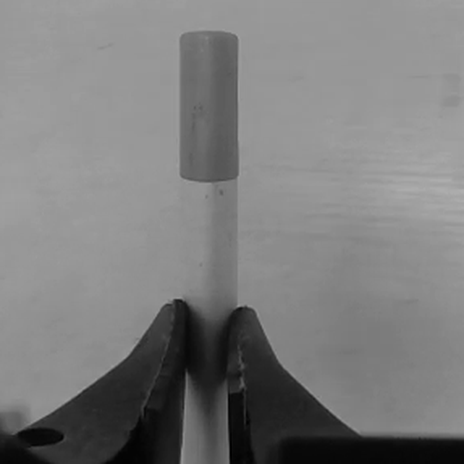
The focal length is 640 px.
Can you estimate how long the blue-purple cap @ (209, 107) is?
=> 3.0 centimeters
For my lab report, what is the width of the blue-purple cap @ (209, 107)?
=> 1.2 centimeters
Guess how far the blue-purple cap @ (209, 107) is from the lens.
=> 12.9 centimeters
